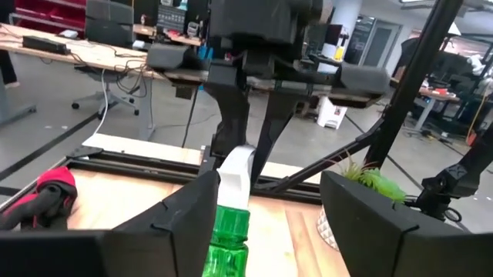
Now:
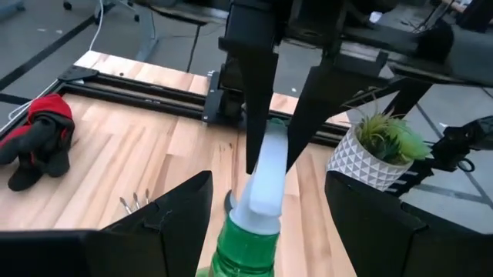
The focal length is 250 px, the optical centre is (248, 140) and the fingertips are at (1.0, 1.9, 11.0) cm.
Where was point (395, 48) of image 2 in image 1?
[315, 81]
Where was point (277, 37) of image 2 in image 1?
[242, 84]
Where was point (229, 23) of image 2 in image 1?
[209, 74]
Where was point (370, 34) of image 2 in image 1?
[297, 74]
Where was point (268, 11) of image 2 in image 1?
[231, 66]
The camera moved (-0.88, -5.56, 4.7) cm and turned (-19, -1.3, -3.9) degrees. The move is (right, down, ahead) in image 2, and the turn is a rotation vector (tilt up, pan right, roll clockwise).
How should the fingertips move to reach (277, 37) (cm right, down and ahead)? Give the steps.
Same point in image 1: (242, 84)
Lens distortion: small
Corrected for the turn = (242, 84) rotated by (19, 1.3, 3.9) degrees = (255, -14)
Shift in y = -14 - 37 = -51 px
Pixels from centre = -14 - 140 = -154 px
Depth = (focal length × move down - pixels from centre × move ahead) / shift = (250 × (-5.56) - (-154) × 4.7) / (-51) = (-1390 - (-723.8)) / (-51) = -666.2 / (-51) = 13.1 cm
Right of the camera = (x - centre x) × depth / focal length = (277 - 248) × 13.1 / 250 = 1.5 cm
Down from the camera = (y - centre y) × depth / focal length = (37 - 140) × 13.1 / 250 = -5.4 cm
Offset = (right, down, depth) - fingertips = (1.5, -5.4, 13.1) - (1.0, 1.9, 11.0) = (0.5, -7.3, 2.1) cm
Between the fingers? no
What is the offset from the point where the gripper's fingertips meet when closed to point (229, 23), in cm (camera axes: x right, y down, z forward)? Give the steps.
Same point in image 1: (209, 74)
Lens distortion: small
Corrected for the turn = (209, 74) rotated by (19, 1.3, 3.9) degrees = (217, -30)
Shift in y = -30 - 23 = -53 px
Pixels from centre = -30 - 140 = -170 px
Depth = (focal length × move down - pixels from centre × move ahead) / shift = (250 × (-5.56) - (-170) × 4.7) / (-53) = (-1390 - (-799)) / (-53) = -591 / (-53) = 11.2 cm
Right of the camera = (x - centre x) × depth / focal length = (229 - 248) × 11.2 / 250 = -0.9 cm
Down from the camera = (y - centre y) × depth / focal length = (23 - 140) × 11.2 / 250 = -5.2 cm
Offset = (right, down, depth) - fingertips = (-0.9, -5.2, 11.2) - (1.0, 1.9, 11.0) = (-1.9, -7.1, 0.2) cm
Between the fingers? no
